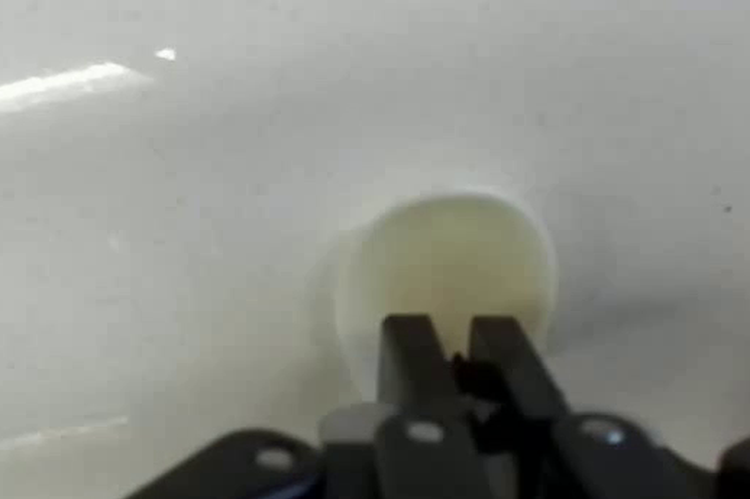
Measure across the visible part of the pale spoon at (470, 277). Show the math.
True size ≈ 3.7 cm
Edges: (334, 313), (553, 256)
Size in the image = √((553 - 334)² + (313 - 256)²) = 226 px
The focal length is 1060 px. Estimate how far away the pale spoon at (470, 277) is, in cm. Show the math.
Depth = focal length × true size / size in the image = 1060 × 3.7 / 226 = 17.4 cm
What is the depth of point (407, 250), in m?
0.174
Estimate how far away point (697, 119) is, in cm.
17.3
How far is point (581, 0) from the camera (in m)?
0.166
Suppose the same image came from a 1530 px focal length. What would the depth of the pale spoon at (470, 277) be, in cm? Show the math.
Depth = focal length × true size / size in the image = 1530 × 3.7 / 226 = 25.0 cm
